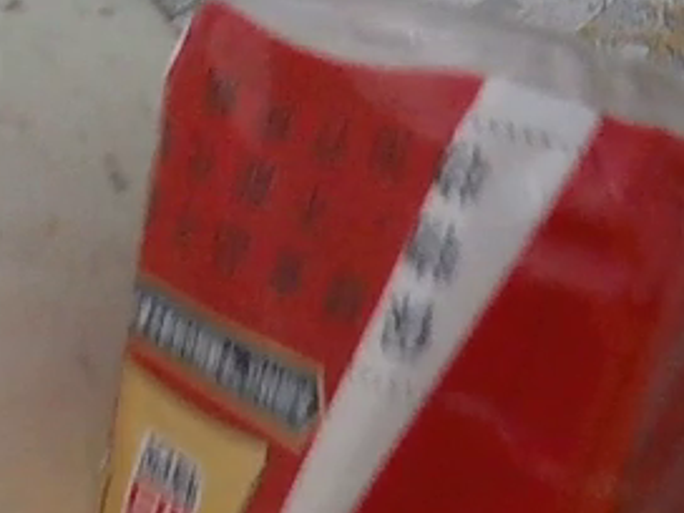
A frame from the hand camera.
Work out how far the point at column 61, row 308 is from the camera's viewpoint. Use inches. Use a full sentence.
In camera coordinates, the point at column 61, row 308 has a depth of 4.9 in.
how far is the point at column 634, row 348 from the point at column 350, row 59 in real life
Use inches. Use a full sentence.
As the crow flies, the point at column 350, row 59 to the point at column 634, row 348 is 1.2 in.
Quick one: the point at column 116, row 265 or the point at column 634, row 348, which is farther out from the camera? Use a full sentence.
Comparing the point at column 634, row 348 with the point at column 116, row 265, the object at greater depth is the point at column 116, row 265.
